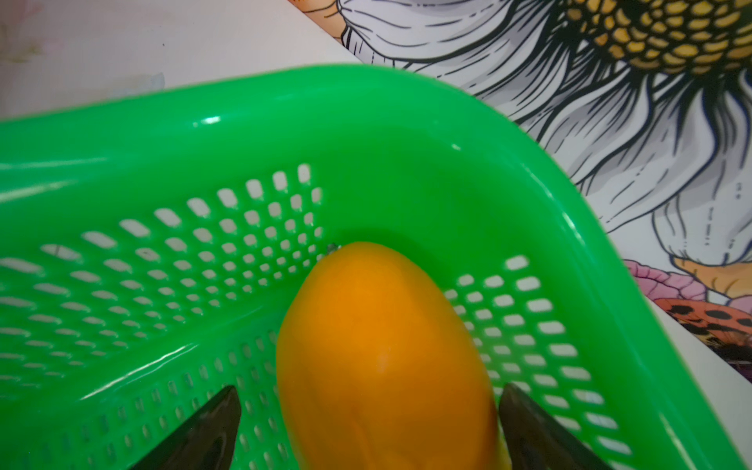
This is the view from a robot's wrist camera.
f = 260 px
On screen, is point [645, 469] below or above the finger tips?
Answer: Below.
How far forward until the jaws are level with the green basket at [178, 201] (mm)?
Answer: 7 mm.
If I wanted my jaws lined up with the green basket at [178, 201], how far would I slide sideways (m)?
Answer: Left by 0.053 m.
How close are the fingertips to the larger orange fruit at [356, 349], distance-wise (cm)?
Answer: 2.8 cm.
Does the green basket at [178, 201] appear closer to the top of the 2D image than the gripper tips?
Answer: Yes.
